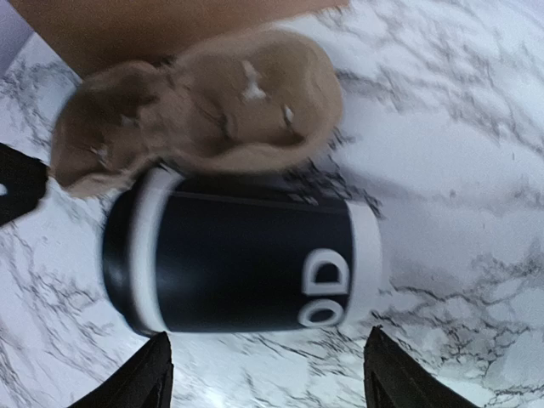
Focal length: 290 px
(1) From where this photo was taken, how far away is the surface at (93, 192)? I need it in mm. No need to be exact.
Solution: ~164 millimeters
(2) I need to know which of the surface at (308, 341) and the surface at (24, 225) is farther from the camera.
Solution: the surface at (24, 225)
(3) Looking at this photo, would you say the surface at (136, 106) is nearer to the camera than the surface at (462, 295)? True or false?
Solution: false
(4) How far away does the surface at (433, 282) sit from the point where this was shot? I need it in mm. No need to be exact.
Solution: ~163 millimeters
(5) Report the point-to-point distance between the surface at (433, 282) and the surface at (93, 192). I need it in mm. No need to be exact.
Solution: ~224 millimeters
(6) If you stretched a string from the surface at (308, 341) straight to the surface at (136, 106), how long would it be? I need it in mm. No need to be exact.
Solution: ~212 millimeters
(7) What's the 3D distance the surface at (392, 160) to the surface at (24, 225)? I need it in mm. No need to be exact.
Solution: ~333 millimeters
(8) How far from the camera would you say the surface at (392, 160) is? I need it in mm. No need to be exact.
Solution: ~187 millimeters
